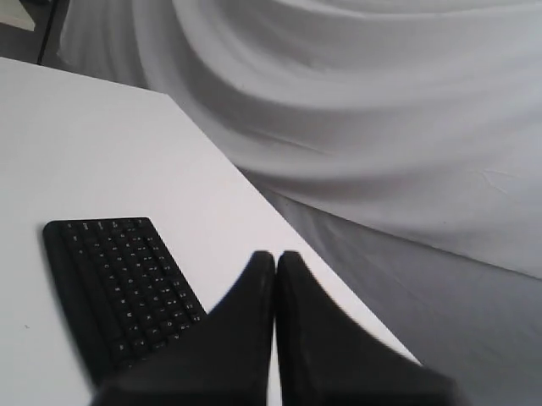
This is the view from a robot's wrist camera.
> left or right for the keyboard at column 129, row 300
Reply in plain English.
For the keyboard, it's left.
> What's the camera depth reading for the keyboard? Reply in plain English.
It's about 47.6 centimeters away.
